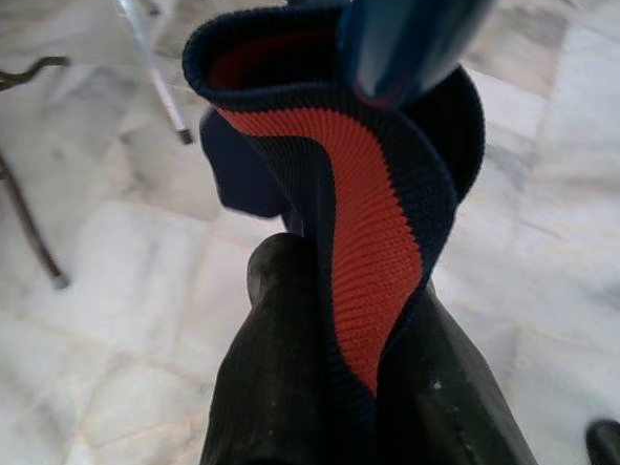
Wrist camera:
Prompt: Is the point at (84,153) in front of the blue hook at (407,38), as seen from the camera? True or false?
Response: False

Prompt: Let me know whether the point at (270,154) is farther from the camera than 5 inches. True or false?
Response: False

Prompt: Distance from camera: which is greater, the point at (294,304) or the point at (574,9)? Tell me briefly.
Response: I'd go with the point at (574,9).

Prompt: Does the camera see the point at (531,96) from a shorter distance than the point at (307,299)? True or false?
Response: False

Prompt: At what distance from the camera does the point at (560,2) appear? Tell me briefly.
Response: Maybe 38.9 inches.

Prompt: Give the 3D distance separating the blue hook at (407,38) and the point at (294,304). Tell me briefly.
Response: Roughly 1.6 inches in a straight line.

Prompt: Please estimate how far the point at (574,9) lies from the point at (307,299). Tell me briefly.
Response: About 47.5 inches, straight-line.

